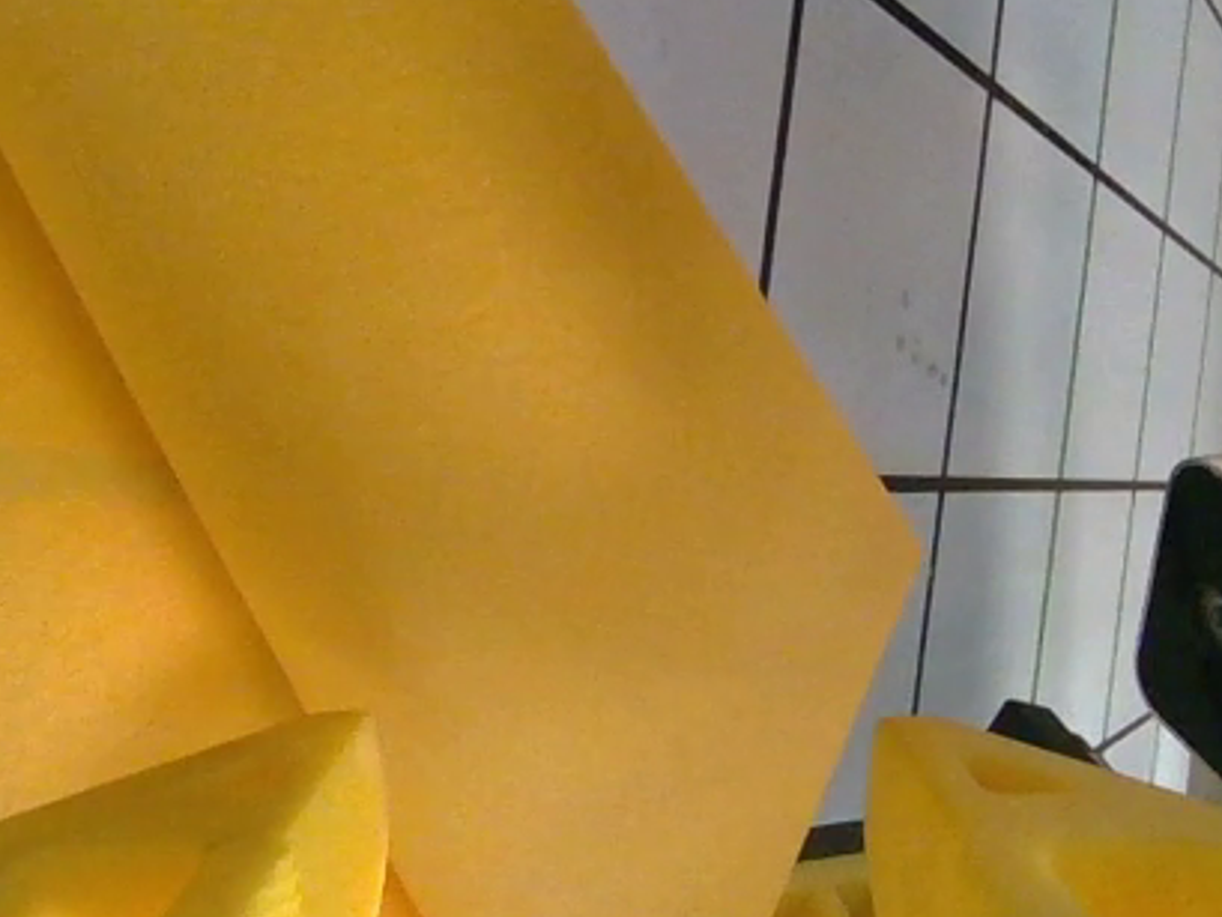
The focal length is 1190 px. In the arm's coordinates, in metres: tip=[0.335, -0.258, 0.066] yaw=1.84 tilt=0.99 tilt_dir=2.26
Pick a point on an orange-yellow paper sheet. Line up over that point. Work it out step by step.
Orange-yellow paper sheet: at (533, 500)
Going straight down, the gripper lands at: (398, 696)
Gap right in the picture ~ 0.004 m
Gap up in the picture ~ 0.020 m
Picture right, in the arm's axes = (cos(yaw), sin(yaw)) = (cos(1.84), sin(1.84)) = (-0.266, 0.964)
Picture up, in the arm's axes = (-sin(yaw), cos(yaw)) = (-0.964, -0.266)
Move = gap right * picture right + gap up * picture up = 0.004 * (-0.266, 0.964) + 0.020 * (-0.964, -0.266) = (-0.020, -0.001) m
New position = tip + move = (0.335, -0.258) + (-0.020, -0.001) = (0.315, -0.259) m
Length of the move = sqrt((-0.020)**2 + (-0.001)**2) = 0.02002 m
Lined up to begin with (within 0.02 m)? 0.02002 >= 0.02, so no
